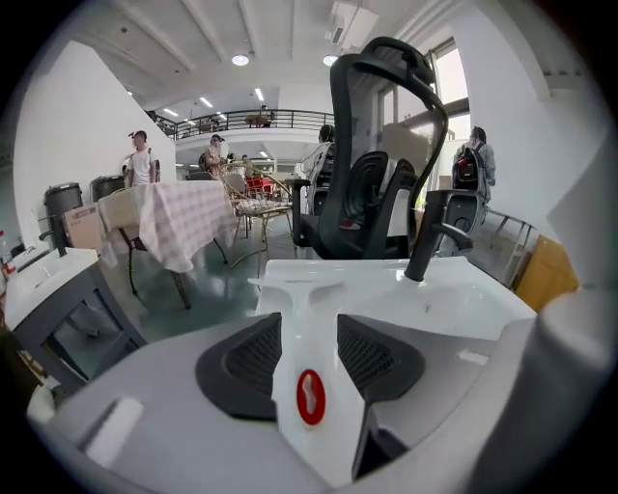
[INFO] direct distance point column 223, row 205–the squeegee located at column 311, row 295: 104.3 centimeters.
[INFO] depth reading for point column 325, row 119: 458.9 centimeters.
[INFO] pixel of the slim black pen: Not in frame.
